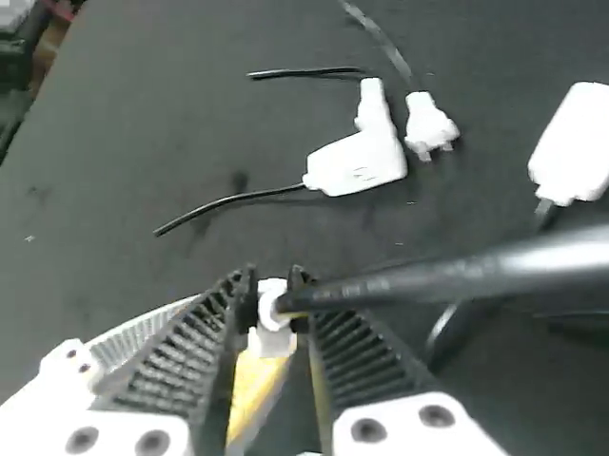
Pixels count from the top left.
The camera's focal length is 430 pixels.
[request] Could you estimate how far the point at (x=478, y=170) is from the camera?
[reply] 0.236 m.
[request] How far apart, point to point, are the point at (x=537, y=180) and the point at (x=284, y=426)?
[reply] 0.184 m.
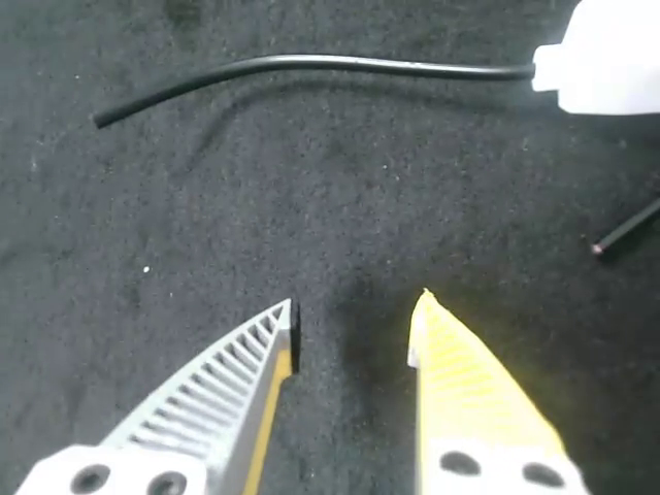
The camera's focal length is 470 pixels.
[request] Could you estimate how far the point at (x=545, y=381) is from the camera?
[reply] 0.124 m.
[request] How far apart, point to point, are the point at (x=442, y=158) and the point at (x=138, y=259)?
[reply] 0.105 m.
